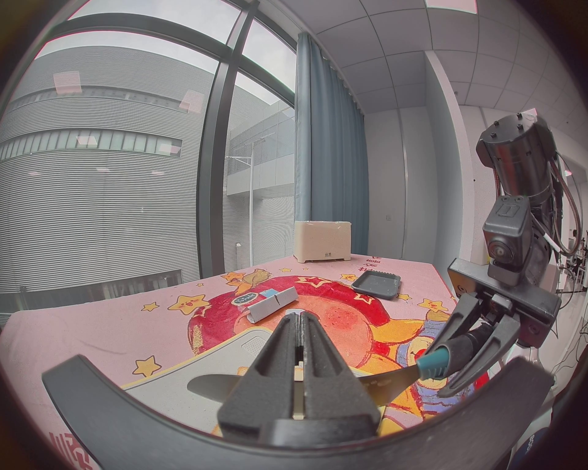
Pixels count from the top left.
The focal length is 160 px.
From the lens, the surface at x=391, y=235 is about 234.5 cm away.
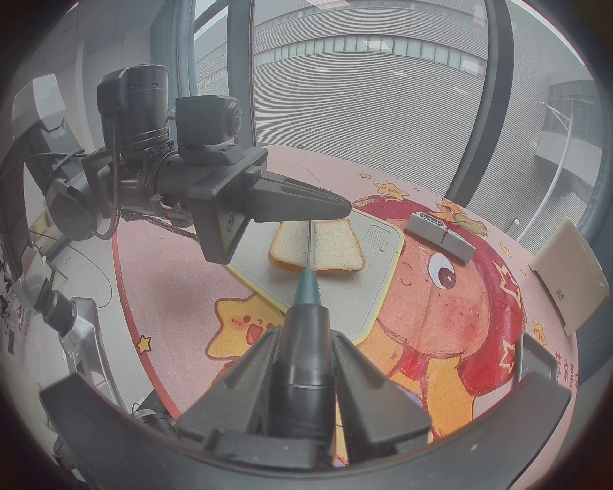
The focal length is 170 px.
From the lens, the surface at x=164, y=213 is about 9.6 cm away.
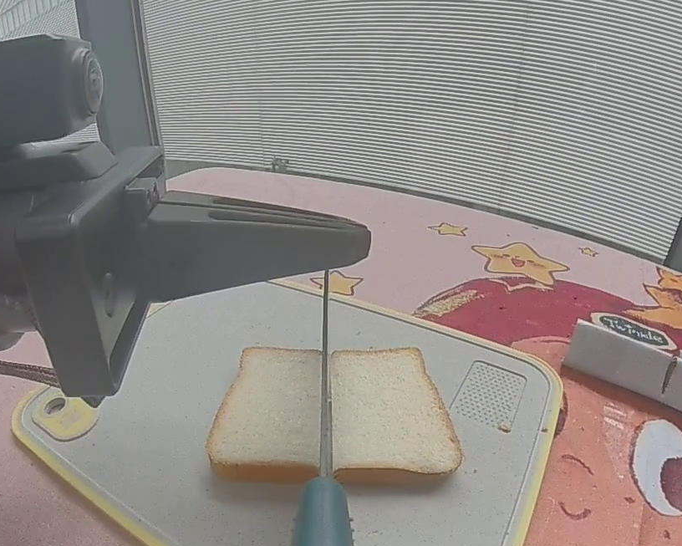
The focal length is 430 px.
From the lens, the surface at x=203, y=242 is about 13.4 cm away.
